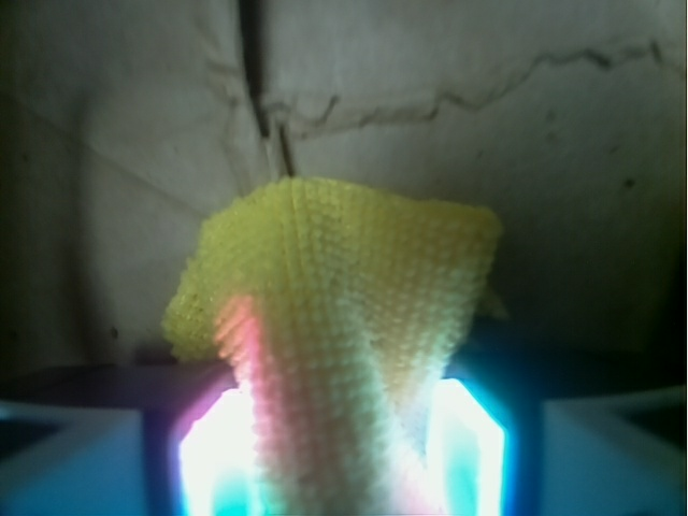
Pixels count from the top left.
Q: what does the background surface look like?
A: it's a dull grayish surface with creases and crack-like lines, maybe worn cardboard.
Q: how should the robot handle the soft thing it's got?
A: keep a gentle, steady pinch and lift slowly
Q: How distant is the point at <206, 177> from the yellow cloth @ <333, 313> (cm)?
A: approx. 3.1 cm
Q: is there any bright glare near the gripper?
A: yes, there are bright glowing spots at the bottom of the view.
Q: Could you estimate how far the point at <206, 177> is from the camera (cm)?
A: approx. 5.9 cm
